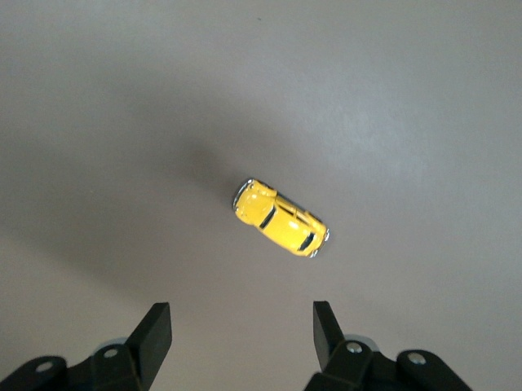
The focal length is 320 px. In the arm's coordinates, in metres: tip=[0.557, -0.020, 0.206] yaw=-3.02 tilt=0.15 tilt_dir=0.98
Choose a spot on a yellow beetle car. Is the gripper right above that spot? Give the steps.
Yellow beetle car: pixel (259, 205)
Spot straight below the gripper: (267, 215)
Gap right in the picture: about -0.008 m
Gap up in the picture: about 0.010 m
Picture right, in the arm's axes = (cos(yaw), sin(yaw)) = (cos(-3.02), sin(-3.02)) = (-0.993, -0.121)
Picture up, in the arm's axes = (-sin(yaw), cos(yaw)) = (0.121, -0.993)
Move = gap right * picture right + gap up * picture up = -0.008 * (-0.993, -0.121) + 0.010 * (0.121, -0.993) = (0.009, -0.009) m
New position = tip + move = (0.557, -0.020) + (0.009, -0.009) = (0.566, -0.029) m
Length of the move = sqrt(0.009^2 + (-0.009)^2) = 0.013 m
Lined up (within 0.02 m)? 0.013 < 0.02, so yes
